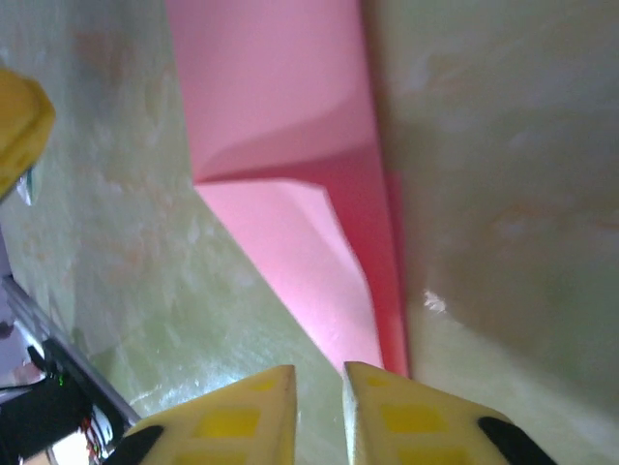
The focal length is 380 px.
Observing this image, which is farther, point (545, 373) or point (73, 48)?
point (73, 48)

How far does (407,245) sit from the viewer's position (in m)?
0.109

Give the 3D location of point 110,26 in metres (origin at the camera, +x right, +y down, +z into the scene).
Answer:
(-0.102, -0.105, 0.189)

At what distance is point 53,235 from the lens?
348 millimetres

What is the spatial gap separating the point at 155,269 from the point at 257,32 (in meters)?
0.150

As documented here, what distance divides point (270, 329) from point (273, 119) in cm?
8.6

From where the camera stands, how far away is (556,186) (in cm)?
8.1

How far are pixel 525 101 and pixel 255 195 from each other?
0.095m

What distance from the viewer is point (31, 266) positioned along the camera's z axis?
44.5cm

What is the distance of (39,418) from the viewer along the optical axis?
357mm

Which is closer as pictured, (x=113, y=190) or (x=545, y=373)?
(x=545, y=373)

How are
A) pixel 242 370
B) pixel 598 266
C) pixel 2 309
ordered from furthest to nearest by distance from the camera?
1. pixel 2 309
2. pixel 242 370
3. pixel 598 266

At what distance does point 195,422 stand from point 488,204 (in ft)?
0.261

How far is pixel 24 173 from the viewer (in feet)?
0.522

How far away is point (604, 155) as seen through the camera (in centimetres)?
7.5

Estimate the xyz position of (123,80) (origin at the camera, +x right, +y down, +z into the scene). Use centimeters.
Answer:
(-9.8, -7.9, 19.4)

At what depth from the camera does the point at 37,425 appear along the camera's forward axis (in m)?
0.354

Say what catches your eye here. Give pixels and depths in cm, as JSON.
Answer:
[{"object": "paper", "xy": [280, 97], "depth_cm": 12.7}]
